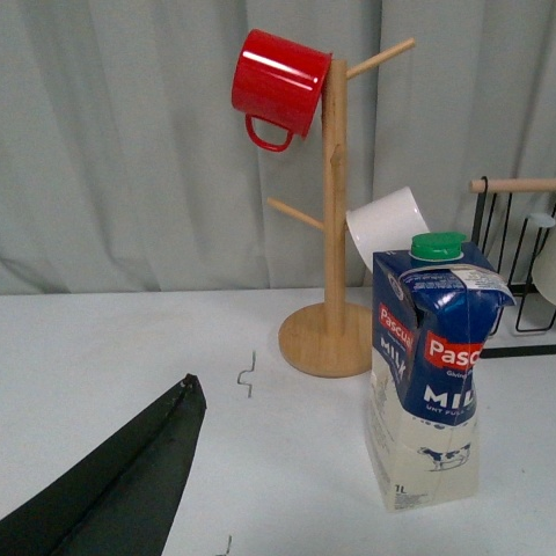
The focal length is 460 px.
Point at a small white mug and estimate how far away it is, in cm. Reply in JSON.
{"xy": [385, 225], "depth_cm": 42.2}
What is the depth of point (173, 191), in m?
0.51
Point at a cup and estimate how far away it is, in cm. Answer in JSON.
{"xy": [279, 74], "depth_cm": 35.6}
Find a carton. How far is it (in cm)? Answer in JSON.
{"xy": [437, 307], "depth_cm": 23.8}
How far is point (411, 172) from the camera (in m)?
0.51
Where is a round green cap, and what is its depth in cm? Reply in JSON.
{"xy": [437, 246], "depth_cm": 27.0}
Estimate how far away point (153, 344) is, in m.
0.52
